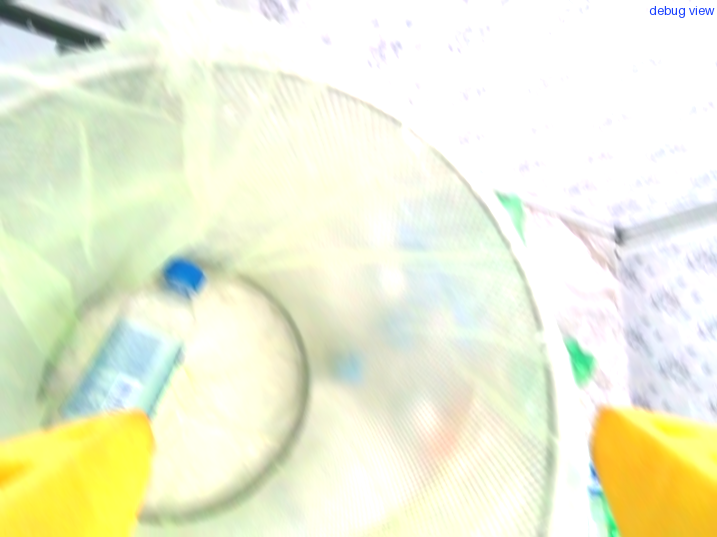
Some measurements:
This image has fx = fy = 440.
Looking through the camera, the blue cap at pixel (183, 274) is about 368 mm away.
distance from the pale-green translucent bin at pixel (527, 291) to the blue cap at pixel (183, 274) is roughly 277 mm
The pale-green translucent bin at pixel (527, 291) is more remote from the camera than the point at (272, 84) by 45 mm.
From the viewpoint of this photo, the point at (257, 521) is 327 mm away.
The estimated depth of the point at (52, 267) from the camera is 231 mm.
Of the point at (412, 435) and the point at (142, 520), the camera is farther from the point at (142, 520).
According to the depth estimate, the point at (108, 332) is 352 mm from the camera.
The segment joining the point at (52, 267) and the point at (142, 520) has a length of 228 mm.
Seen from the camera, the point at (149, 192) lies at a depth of 219 mm.
